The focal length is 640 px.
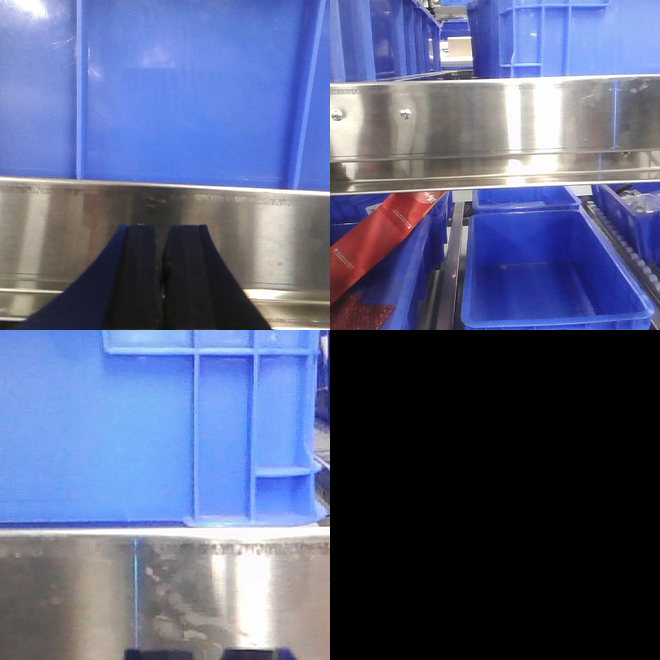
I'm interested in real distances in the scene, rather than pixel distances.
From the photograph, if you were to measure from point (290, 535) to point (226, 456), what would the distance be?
2.71 inches

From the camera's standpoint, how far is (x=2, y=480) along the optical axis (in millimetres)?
293

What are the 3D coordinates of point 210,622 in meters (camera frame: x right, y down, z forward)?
(0.017, 0.049, 0.241)

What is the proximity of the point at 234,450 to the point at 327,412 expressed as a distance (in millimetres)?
509

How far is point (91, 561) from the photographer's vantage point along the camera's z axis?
0.777 feet

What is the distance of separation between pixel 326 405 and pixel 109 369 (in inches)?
21.17

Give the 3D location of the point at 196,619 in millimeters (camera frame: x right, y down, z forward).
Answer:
(12, 47, 241)

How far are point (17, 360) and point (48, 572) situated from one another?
0.321 feet

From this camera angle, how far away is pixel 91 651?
0.243 meters

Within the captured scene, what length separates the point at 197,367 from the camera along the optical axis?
27.9cm

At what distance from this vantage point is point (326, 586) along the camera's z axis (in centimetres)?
23.7

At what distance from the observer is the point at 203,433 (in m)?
0.290

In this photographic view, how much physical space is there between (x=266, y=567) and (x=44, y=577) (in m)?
0.082

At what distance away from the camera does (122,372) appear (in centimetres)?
28.2

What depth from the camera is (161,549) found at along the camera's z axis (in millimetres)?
236

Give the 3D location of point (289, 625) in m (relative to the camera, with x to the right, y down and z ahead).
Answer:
(0.047, 0.050, 0.240)

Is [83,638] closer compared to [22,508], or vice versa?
[83,638]

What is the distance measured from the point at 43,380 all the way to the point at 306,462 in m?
0.124

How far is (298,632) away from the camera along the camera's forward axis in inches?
9.46

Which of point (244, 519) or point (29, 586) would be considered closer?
point (29, 586)

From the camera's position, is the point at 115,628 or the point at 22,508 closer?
the point at 115,628
